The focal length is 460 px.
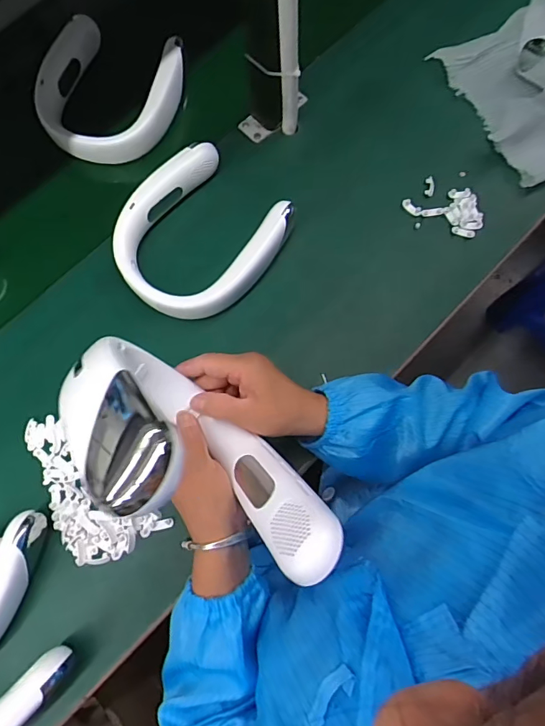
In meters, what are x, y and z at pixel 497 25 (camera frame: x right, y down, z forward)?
(0.308, -0.462, 0.626)

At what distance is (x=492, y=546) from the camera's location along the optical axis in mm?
273

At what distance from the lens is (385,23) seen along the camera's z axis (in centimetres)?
66.1

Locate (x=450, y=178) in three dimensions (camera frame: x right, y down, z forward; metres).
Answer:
(0.231, -0.240, 0.593)

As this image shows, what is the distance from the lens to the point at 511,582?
231 millimetres

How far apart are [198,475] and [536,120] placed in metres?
0.570

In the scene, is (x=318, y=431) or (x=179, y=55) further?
(x=179, y=55)

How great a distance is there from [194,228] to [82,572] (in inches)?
17.01

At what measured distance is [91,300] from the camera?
565 mm

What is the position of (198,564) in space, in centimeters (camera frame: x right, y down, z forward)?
(-6.3, 17.2, 39.1)

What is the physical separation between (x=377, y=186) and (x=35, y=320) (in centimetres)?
49.8

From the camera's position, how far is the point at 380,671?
25.2 cm

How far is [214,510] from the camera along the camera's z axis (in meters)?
0.376

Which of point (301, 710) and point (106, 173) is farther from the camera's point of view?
point (106, 173)

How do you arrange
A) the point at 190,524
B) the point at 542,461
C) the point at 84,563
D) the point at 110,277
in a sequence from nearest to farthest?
the point at 542,461 < the point at 190,524 < the point at 84,563 < the point at 110,277

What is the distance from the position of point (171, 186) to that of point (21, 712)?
57.8 centimetres

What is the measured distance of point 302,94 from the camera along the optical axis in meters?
0.654

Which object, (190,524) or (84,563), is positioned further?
(84,563)

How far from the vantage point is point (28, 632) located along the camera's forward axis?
0.488m

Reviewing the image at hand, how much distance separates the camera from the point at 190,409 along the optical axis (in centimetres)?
41.5

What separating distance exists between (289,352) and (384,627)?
38.0 centimetres

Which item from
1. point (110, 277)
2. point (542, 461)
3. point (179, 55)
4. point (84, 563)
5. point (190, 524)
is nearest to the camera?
point (542, 461)

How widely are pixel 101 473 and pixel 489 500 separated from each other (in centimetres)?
24.6
